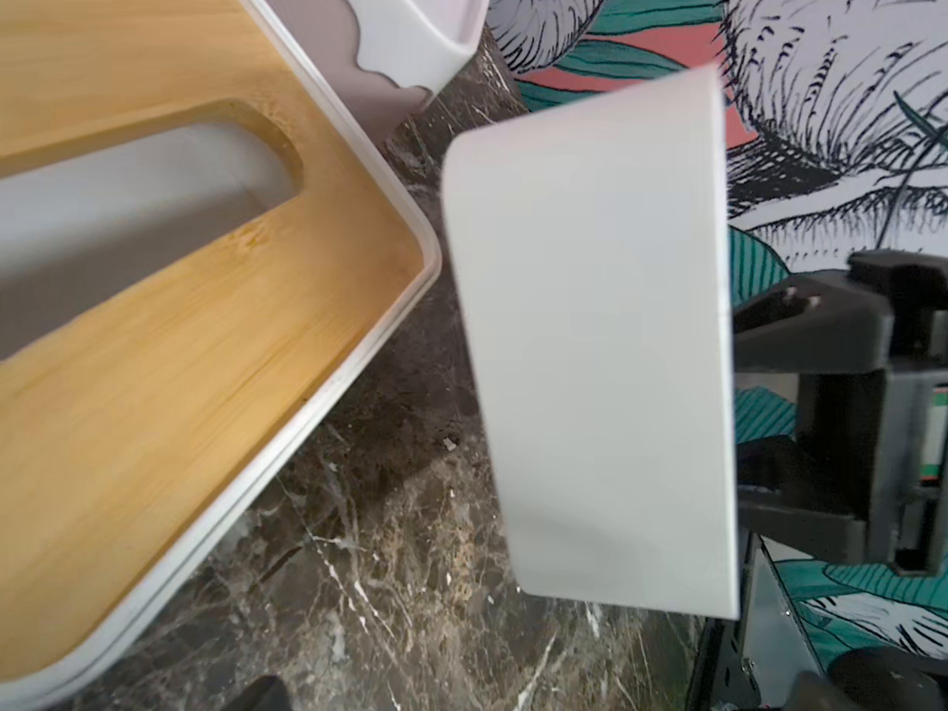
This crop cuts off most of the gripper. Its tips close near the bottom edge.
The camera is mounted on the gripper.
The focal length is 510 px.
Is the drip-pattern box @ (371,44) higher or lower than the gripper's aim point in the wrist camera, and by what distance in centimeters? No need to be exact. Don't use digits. Twelve centimetres up
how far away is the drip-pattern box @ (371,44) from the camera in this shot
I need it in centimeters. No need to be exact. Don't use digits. Twenty centimetres
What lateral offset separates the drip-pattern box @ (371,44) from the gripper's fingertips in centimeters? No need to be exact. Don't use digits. Six centimetres left
